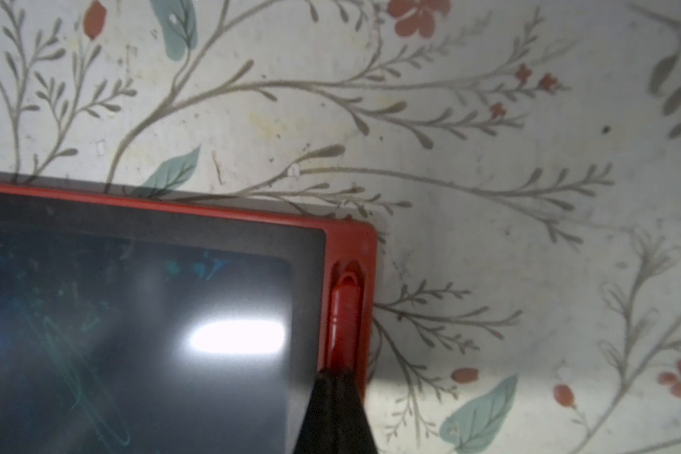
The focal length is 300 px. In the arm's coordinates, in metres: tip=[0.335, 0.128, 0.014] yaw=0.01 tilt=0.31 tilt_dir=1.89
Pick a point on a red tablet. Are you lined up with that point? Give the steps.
Red tablet: pixel (352, 239)
Going straight down, the gripper lands at: (342, 371)
Gap right in the image ≈ 0.002 m
Gap up in the image ≈ 0.044 m
Image right, in the arm's axes = (cos(yaw), sin(yaw)) = (cos(0.01), sin(0.01)) = (1.000, 0.010)
Image up, in the arm's axes = (-sin(yaw), cos(yaw)) = (-0.010, 1.000)
Move = gap right × image right + gap up × image up = 0.002 × (1.000, 0.010) + 0.044 × (-0.010, 1.000) = (0.002, 0.044) m
Target = tip + move = (0.335, 0.128) + (0.002, 0.044) = (0.337, 0.172) m
Length of the move = √(0.002² + 0.044²) = 0.044 m
Lined up (within 0.02 m)? 0.044 ≥ 0.02, so no
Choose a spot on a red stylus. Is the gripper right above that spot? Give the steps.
Red stylus: pixel (344, 314)
Going straight down, the gripper lands at: (342, 371)
Gap right in the image ≈ 0.000 m
Gap up in the image ≈ 0.022 m
Image right, in the arm's axes = (cos(yaw), sin(yaw)) = (cos(0.01), sin(0.01)) = (1.000, 0.010)
Image up, in the arm's axes = (-sin(yaw), cos(yaw)) = (-0.010, 1.000)
Move = gap right × image right + gap up × image up = 0.000 × (1.000, 0.010) + 0.022 × (-0.010, 1.000) = (0.000, 0.022) m
Target = tip + move = (0.335, 0.128) + (0.000, 0.022) = (0.335, 0.150) m
Length of the move = √(0.000² + 0.022²) = 0.022 m
Lined up (within 0.02 m)? 0.022 ≥ 0.02, so no
